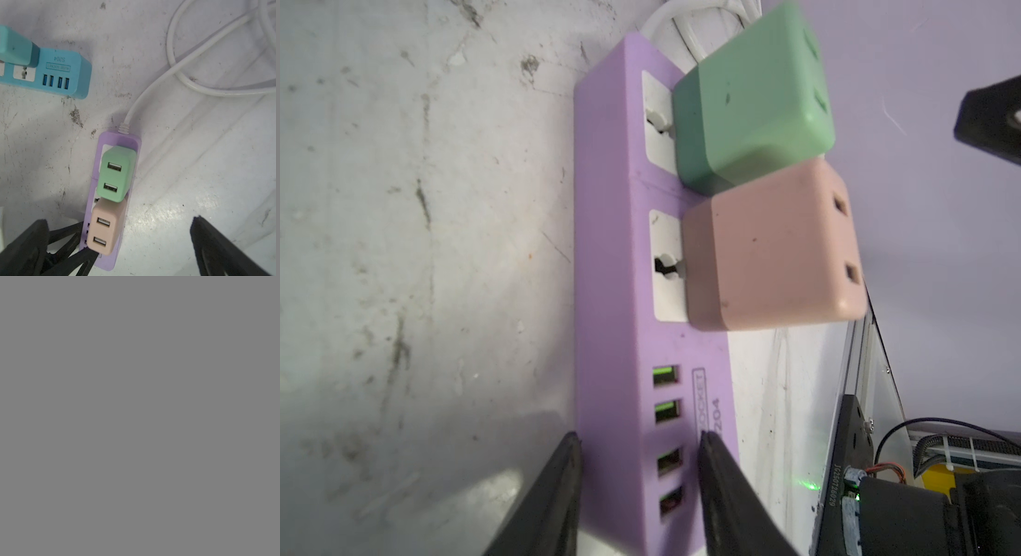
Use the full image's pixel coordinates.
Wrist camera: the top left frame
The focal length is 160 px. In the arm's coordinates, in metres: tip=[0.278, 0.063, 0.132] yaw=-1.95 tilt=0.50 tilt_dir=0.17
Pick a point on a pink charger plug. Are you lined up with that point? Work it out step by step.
Pink charger plug: at (106, 227)
Going straight down, the gripper lands at: (140, 172)
Offset right in the image ≈ -0.022 m
Offset up in the image ≈ -0.031 m
Image right, in the arm's axes = (cos(yaw), sin(yaw)) = (cos(-1.95), sin(-1.95)) = (-0.370, -0.929)
Image up, in the arm's axes = (-sin(yaw), cos(yaw)) = (0.929, -0.370)
Move = offset right * image right + offset up * image up = -0.022 * (-0.370, -0.929) + (-0.031) * (0.929, -0.370) = (-0.021, 0.032) m
Target = tip + move = (0.278, 0.063) + (-0.021, 0.032) = (0.257, 0.095) m
Length of the move = sqrt((-0.021)^2 + 0.032^2) = 0.038 m
Lined up (within 0.02 m)? 0.038 >= 0.02, so no
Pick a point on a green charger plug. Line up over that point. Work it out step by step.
Green charger plug: at (116, 177)
Going straight down, the gripper lands at: (140, 172)
Offset right in the image ≈ -0.014 m
Offset up in the image ≈ 0.012 m, after correcting for the viewing angle (in raw pixels, the point is below the landing spot)
Image right, in the arm's axes = (cos(yaw), sin(yaw)) = (cos(-1.95), sin(-1.95)) = (-0.370, -0.929)
Image up, in the arm's axes = (-sin(yaw), cos(yaw)) = (0.929, -0.370)
Move = offset right * image right + offset up * image up = -0.014 * (-0.370, -0.929) + 0.012 * (0.929, -0.370) = (0.016, 0.009) m
Target = tip + move = (0.278, 0.063) + (0.016, 0.009) = (0.294, 0.072) m
Length of the move = sqrt(0.016^2 + 0.009^2) = 0.018 m
Lined up to begin with (within 0.02 m)? 0.018 < 0.02, so yes
